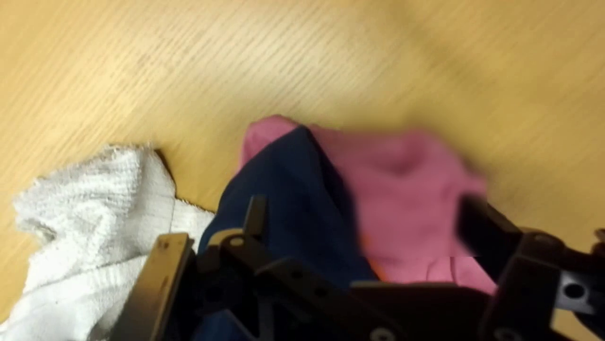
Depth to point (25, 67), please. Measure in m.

0.274

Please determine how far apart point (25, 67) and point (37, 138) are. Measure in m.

0.055

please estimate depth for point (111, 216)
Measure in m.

0.229

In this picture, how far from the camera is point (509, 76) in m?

0.249

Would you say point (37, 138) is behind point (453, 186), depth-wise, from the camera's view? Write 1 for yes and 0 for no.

1

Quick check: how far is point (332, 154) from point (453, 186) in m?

0.087

